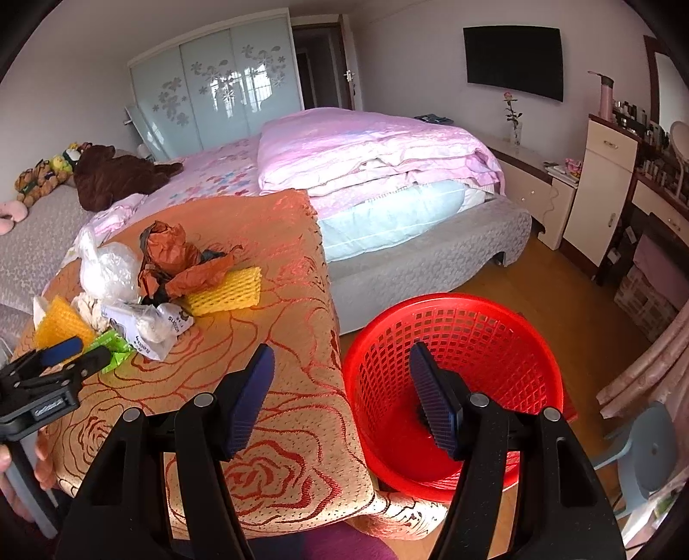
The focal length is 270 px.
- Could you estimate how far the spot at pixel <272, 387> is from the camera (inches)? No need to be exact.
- About 6 in from the camera.
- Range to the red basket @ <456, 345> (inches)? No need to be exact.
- 12 in or so.
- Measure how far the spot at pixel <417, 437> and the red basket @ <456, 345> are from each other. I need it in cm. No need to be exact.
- About 15 cm apart.
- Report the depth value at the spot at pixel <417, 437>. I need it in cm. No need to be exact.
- I'd estimate 32 cm.
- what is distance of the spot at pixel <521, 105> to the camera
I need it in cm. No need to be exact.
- Somewhere near 121 cm.
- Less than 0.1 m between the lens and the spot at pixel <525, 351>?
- no
